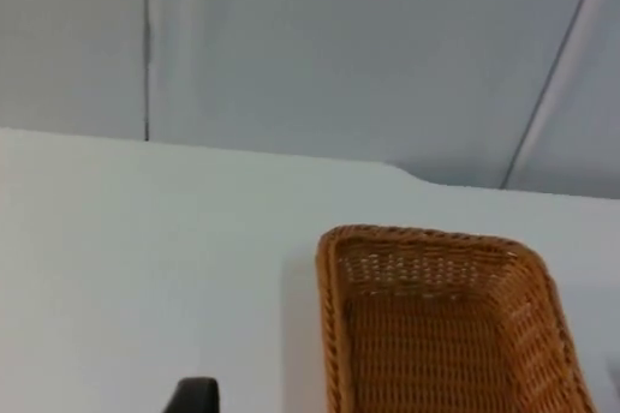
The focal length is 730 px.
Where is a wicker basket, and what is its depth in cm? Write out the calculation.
Pixel: (441, 369)
Endpoints: (325, 363), (578, 363)
Apparent size = 578 - 325 = 253 px
Actual size: about 18.2 cm
Depth = focal length * actual size / apparent size = 730 * 18.2 / 253 = 52.5 cm
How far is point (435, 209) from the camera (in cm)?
74.7
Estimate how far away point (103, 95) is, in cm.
75.2
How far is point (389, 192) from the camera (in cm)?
76.1
